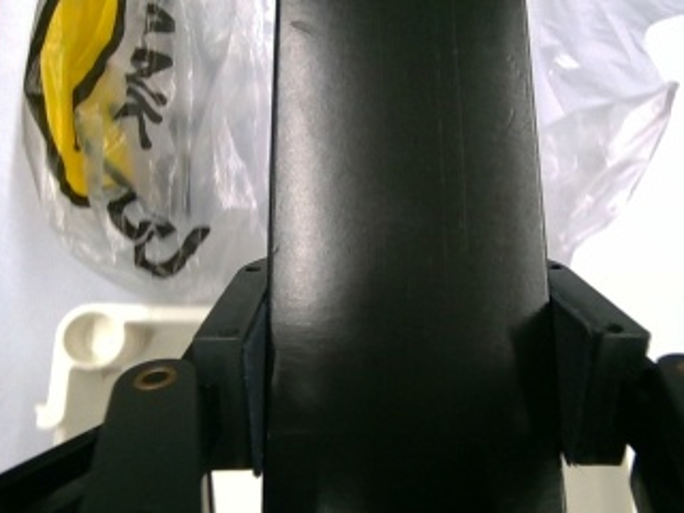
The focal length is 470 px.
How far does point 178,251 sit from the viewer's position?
0.164 meters

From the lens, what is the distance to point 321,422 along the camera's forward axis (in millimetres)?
78

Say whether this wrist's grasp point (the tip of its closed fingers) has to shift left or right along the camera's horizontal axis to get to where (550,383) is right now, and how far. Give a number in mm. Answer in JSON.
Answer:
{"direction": "right", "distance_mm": 22}

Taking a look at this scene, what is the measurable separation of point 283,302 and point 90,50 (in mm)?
173

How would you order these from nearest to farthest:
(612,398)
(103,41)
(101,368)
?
(612,398) → (101,368) → (103,41)

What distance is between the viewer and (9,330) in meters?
0.208

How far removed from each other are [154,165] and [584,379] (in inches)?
7.65

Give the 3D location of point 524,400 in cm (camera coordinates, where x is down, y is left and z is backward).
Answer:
(2.5, -3.1, -7.8)

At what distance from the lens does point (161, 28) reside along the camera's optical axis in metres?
0.213

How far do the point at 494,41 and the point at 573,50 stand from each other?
0.634 ft

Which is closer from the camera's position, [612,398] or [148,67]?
[612,398]

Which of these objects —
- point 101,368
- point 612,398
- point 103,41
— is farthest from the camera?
point 103,41

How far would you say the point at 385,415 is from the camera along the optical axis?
77 mm

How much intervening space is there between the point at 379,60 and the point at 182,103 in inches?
5.94

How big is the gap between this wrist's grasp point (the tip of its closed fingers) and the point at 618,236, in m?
0.223

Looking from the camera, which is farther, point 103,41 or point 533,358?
point 103,41

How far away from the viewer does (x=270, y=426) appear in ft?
0.257

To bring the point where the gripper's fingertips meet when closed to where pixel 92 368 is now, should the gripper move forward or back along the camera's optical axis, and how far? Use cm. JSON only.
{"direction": "forward", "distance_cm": 3.0}

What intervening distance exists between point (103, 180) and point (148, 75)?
0.196ft

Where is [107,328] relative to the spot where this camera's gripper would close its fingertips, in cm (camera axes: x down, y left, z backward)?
(1.6, 8.6, -3.4)

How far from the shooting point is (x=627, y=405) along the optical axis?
0.070 meters

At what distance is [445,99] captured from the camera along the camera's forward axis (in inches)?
3.38

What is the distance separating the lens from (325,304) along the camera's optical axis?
8.1 cm

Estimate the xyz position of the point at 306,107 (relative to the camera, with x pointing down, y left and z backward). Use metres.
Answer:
(-0.027, 0.006, -0.086)

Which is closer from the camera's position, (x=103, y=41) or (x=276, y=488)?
(x=276, y=488)

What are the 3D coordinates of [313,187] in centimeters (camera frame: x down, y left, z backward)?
(-1.2, 0.5, -8.4)
